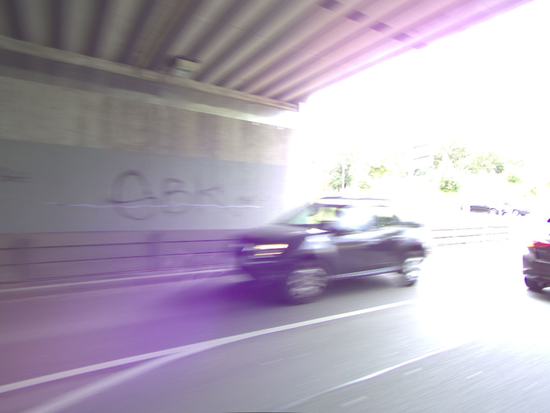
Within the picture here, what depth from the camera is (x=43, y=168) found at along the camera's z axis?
296 inches

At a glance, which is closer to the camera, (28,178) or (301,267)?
(301,267)

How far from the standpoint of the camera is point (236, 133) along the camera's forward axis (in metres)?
10.3

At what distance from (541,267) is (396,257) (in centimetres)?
228

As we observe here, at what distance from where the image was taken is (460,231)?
1286cm

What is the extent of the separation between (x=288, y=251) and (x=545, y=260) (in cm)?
437

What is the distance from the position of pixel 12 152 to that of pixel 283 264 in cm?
645

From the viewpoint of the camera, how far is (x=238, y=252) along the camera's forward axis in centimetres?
761

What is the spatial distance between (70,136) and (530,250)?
382 inches

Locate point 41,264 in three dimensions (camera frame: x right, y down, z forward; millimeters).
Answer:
(-3917, 936, 5558)

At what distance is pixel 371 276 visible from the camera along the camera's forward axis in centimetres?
720

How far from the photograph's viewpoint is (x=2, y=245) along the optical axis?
17.3 ft

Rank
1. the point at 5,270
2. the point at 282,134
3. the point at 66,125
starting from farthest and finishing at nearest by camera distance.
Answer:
the point at 282,134 → the point at 66,125 → the point at 5,270

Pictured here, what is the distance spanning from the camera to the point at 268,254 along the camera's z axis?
5764 millimetres

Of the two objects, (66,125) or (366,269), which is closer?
(366,269)

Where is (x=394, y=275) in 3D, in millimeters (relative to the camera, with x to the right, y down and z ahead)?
(2527, 1419, 7268)

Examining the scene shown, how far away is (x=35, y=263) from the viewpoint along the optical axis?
5494 mm

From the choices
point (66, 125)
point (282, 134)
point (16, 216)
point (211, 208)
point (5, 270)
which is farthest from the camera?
point (282, 134)

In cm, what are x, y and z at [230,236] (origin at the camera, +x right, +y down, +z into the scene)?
(-100, 65, 752)

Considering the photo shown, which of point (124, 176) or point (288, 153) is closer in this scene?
point (124, 176)

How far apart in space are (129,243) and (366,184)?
60866 millimetres

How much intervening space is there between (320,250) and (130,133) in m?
5.99

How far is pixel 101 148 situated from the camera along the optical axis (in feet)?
26.8
